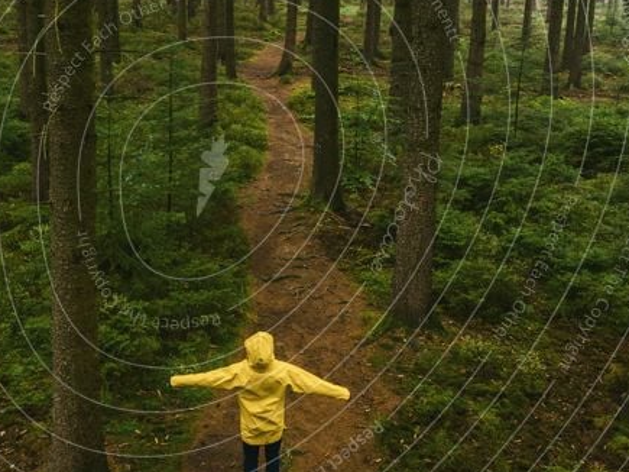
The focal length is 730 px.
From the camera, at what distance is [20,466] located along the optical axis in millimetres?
7848

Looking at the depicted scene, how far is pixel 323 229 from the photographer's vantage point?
1500cm

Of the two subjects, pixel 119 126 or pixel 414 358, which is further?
pixel 119 126

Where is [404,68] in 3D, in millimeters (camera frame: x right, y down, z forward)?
(2156, -4103, 18290)

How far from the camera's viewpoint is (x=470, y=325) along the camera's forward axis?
472 inches

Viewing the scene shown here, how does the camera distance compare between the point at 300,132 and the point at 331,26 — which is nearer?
the point at 331,26

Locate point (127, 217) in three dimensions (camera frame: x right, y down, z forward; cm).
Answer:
(-320, -31, 1224)

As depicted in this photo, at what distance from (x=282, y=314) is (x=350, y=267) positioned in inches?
85.7

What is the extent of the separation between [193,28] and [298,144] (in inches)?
544

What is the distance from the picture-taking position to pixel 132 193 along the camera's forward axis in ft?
41.2

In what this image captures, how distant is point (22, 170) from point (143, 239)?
554 centimetres

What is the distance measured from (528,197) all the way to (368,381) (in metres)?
7.58

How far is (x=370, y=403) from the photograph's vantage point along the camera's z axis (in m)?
10.0

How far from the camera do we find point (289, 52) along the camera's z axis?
2740cm

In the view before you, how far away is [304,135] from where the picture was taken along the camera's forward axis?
21.0 metres

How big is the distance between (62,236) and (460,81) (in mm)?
21582

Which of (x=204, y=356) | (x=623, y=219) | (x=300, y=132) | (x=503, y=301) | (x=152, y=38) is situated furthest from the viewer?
(x=152, y=38)

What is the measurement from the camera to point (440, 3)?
33.3ft

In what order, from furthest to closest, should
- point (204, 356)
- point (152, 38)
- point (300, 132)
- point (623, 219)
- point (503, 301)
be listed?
point (152, 38), point (300, 132), point (623, 219), point (503, 301), point (204, 356)

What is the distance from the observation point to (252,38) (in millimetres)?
33254

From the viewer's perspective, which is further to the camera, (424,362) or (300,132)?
(300,132)

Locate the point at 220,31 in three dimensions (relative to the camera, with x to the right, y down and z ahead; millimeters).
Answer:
(-2860, -6237, 21917)

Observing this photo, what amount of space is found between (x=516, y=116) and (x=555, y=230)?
712 centimetres
